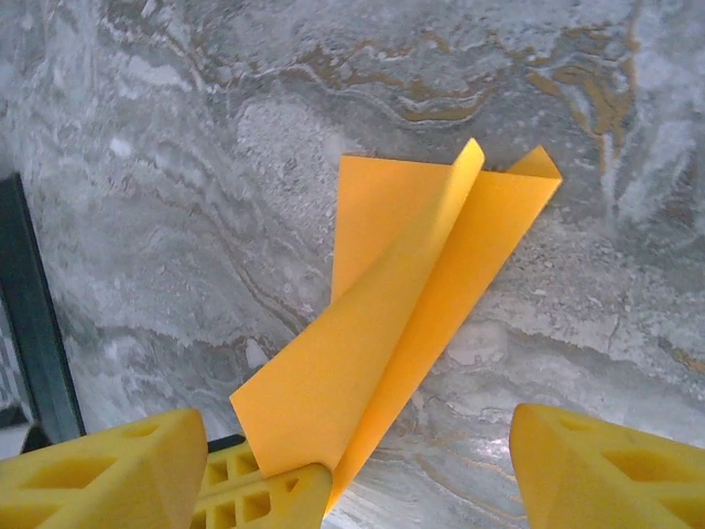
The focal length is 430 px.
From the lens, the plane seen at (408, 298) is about 14.2 centimeters away.
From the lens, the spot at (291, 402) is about 16.1 centimeters away.
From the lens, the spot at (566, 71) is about 11.6 centimeters away.
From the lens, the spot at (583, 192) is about 12.0 centimeters away.
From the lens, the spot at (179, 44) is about 22.8 centimeters away.
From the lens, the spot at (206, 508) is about 16.1 centimeters away.
